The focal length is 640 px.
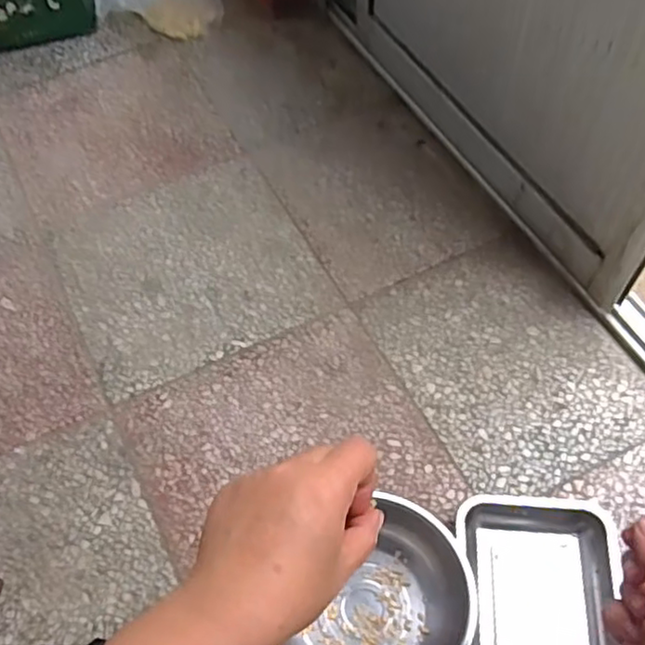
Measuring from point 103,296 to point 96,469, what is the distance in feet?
1.055

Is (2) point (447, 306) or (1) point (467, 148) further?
(1) point (467, 148)

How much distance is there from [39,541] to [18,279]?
0.486 metres

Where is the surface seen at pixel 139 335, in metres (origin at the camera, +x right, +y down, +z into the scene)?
(-0.292, 0.028, 1.031)

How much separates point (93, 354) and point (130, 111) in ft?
1.924

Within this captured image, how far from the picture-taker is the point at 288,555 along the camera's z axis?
286 mm

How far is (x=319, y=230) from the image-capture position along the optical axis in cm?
114.9

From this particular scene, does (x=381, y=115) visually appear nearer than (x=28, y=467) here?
No

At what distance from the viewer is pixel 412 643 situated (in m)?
0.735

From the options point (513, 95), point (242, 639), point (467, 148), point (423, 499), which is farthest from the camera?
point (467, 148)

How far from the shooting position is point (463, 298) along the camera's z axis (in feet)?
3.430

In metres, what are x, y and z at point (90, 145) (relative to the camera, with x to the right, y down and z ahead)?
(-0.456, -0.336, 1.322)

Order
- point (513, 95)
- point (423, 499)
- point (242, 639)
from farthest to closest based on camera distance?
point (513, 95) > point (423, 499) > point (242, 639)

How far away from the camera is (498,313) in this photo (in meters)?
1.024

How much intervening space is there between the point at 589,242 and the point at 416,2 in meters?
0.529

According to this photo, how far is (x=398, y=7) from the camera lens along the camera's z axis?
126.8 centimetres

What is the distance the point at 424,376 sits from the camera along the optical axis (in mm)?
966

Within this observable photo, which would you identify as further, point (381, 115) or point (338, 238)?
point (381, 115)

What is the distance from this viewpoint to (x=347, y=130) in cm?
129.5

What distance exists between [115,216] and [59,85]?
435 millimetres

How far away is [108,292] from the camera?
1.091 m

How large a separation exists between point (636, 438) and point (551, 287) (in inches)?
10.87

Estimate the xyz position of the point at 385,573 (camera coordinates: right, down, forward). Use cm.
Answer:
(8.1, 32.4, 78.8)
